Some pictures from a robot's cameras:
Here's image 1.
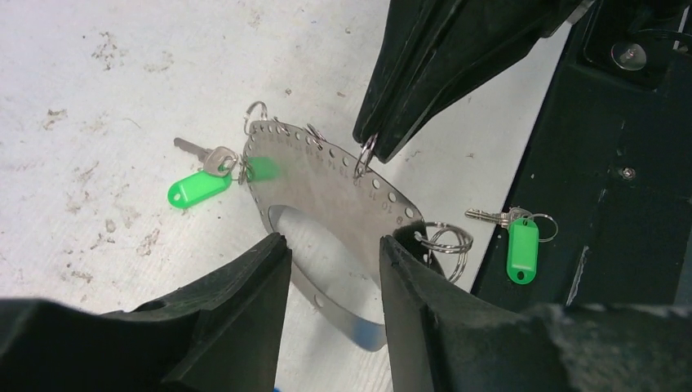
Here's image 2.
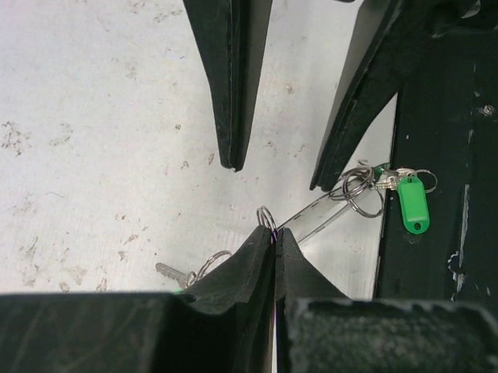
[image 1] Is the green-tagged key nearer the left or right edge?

right

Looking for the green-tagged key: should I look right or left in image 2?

right

